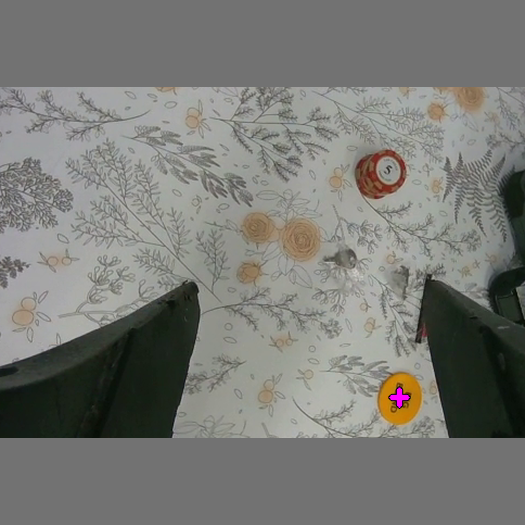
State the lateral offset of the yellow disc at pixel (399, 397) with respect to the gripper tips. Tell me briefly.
Maybe 3.3 inches to the right.
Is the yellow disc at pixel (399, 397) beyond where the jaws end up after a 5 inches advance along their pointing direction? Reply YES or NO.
NO
